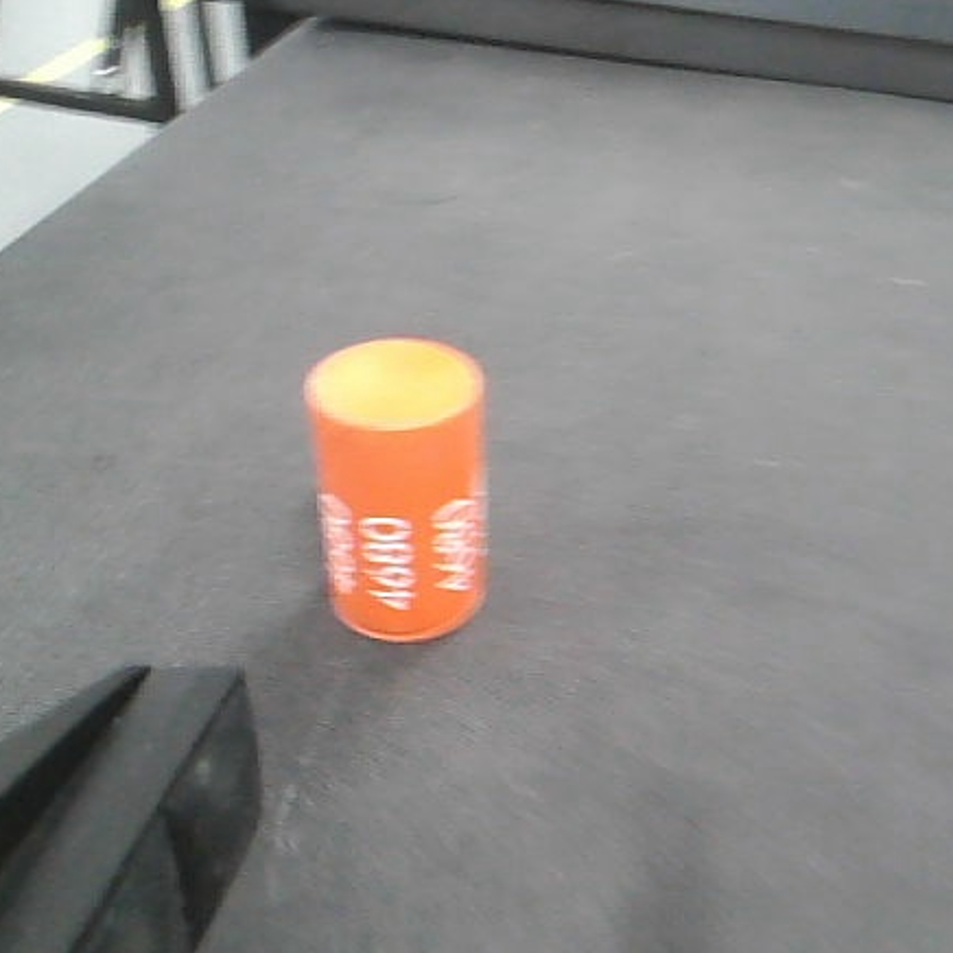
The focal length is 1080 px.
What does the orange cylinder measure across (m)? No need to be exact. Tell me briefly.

Best guess: 0.04 meters.

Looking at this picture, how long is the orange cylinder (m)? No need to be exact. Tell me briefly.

It measures roughly 0.09 meters.

